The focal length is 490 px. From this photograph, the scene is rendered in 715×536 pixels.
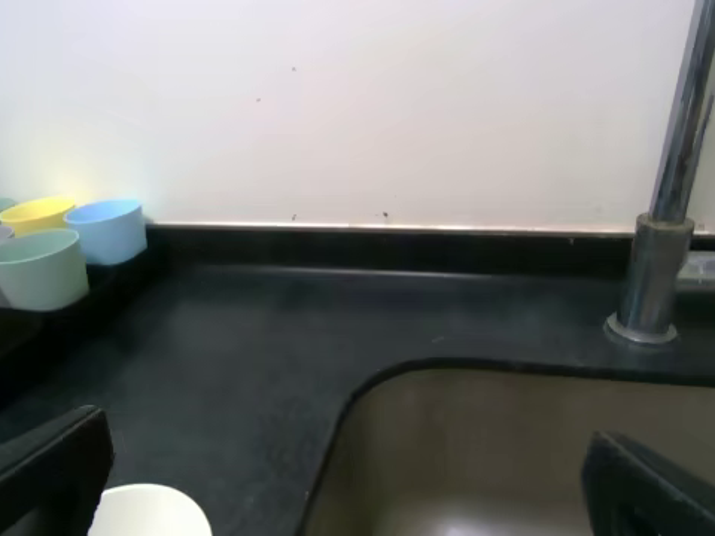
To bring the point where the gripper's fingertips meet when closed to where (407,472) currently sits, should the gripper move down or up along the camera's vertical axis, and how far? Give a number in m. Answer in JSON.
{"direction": "down", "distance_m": 0.089}

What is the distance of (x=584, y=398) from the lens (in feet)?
1.119

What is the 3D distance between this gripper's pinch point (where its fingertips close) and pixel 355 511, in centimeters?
20.3

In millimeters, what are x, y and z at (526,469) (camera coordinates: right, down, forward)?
(101, 120, 290)

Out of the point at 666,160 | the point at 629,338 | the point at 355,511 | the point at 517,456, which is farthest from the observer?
the point at 629,338

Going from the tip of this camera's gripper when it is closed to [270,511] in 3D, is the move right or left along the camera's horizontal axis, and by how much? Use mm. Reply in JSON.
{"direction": "left", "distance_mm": 46}

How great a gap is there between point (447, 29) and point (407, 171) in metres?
0.128

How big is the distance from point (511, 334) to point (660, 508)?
336 mm

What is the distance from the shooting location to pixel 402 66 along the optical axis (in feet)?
1.430

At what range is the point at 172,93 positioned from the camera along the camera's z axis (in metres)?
0.489

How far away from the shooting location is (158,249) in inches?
21.11

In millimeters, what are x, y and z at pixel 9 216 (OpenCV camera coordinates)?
(-375, -55, 514)

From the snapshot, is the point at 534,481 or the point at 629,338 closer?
the point at 534,481

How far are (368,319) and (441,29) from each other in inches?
10.13

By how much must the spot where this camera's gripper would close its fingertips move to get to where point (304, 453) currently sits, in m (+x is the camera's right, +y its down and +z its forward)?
(-0.031, 0.081, 0.206)

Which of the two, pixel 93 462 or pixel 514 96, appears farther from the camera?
pixel 514 96

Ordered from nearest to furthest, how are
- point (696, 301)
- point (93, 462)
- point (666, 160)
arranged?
1. point (93, 462)
2. point (666, 160)
3. point (696, 301)

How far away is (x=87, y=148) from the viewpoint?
0.536 meters

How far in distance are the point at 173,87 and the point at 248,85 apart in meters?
0.081

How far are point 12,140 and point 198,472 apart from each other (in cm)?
48.2

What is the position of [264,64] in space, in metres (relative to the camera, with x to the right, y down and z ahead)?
(-0.088, -0.192, 0.459)

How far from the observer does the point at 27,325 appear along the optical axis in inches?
15.67

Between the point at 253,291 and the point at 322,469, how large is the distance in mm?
241

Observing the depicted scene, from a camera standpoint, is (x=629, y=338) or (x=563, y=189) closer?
(x=629, y=338)

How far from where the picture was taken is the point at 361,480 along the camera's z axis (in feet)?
0.956

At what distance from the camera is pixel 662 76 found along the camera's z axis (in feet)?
1.320

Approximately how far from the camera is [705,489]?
72 millimetres
